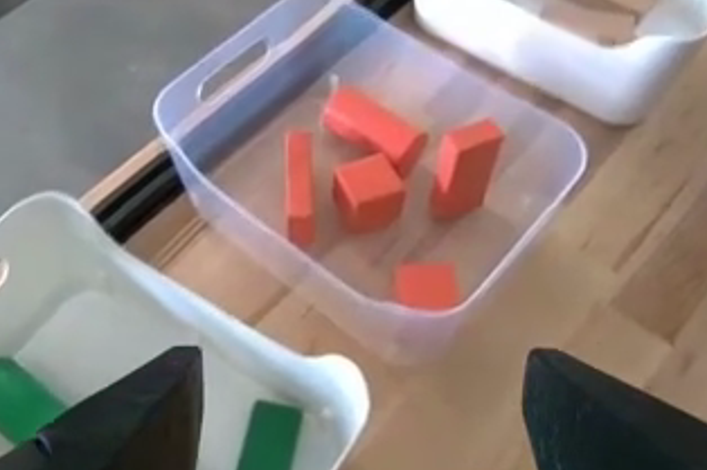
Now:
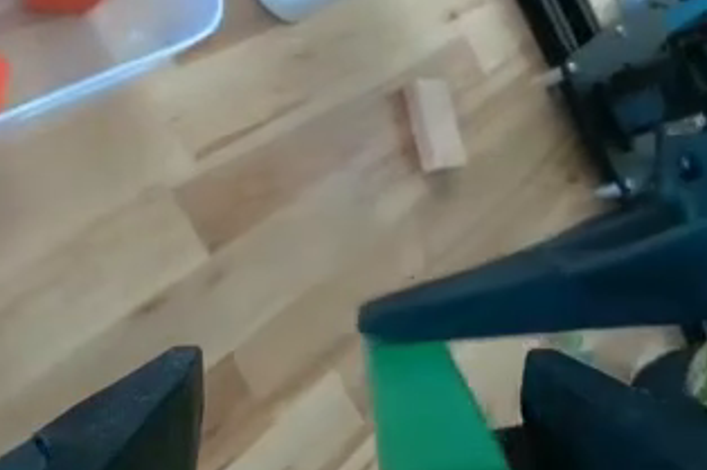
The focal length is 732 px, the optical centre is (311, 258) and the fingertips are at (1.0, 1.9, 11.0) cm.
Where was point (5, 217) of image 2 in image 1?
[494, 374]
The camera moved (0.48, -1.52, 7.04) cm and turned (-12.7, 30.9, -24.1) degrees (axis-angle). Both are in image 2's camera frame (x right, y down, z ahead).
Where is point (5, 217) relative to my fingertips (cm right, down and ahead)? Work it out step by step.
Same point in image 1: (494, 374)
Lens distortion: small
Without the rotation = (494, 374) rotated by (12.7, -30.9, 24.1) degrees = (70, 192)
Parallax in x = 70 - 5 = 65 px
Pixels from centre = 70 - 311 = -241 px
Depth = (focal length * move right - pixels from centre * move ahead) / parallax = (732 * 0.48 - (-241) * 7.04) / 65 = (351.36 - (-1696.64)) / 65 = 2048 / 65 = 31.5 cm
Right of the camera = (x - centre x) * depth / focal length = (5 - 311) * 31.5 / 732 = -13.2 cm
Down from the camera = (y - centre y) * depth / focal length = (217 - 258) * 31.5 / 732 = -1.8 cm
From the fingertips = (right, down, depth) - fingertips = (-13.2, -1.8, 31.5) - (1.0, 1.9, 11.0) = (-14.2, -3.7, 20.5) cm
Would the fingertips close on that exact spot? no
